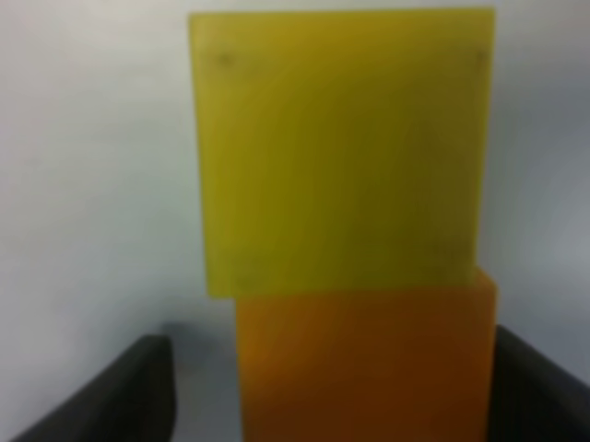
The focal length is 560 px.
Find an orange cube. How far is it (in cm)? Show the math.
Pixel: (364, 364)
Endpoints: (238, 355), (492, 355)
Span in the image = 492 − 238 = 254 px
True span ≈ 4.2 cm
Depth = focal length × true span ÷ span in the image = 560 × 4.2 ÷ 254 = 9.3 cm
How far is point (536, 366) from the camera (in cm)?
9.7
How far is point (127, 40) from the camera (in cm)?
10.7
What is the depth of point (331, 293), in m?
0.086
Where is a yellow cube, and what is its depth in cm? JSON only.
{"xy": [341, 146], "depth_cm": 7.9}
